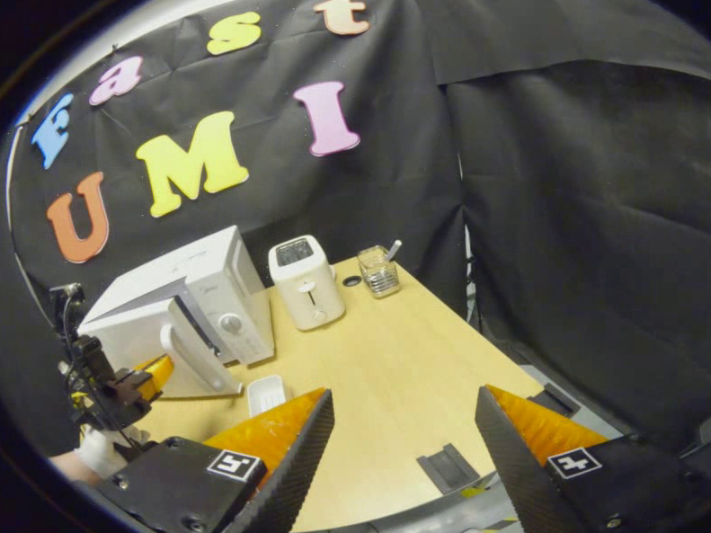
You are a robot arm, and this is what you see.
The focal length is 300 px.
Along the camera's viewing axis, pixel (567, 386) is 70 cm out.
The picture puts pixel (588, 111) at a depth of 37 cm.
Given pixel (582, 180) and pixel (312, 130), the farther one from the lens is pixel (312, 130).
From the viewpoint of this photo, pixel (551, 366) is 79 cm away.
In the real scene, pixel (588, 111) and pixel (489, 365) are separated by 65 cm, point to point.
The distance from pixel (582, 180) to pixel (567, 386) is 78 cm.
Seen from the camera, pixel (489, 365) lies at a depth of 40 cm.
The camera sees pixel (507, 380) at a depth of 36 cm.
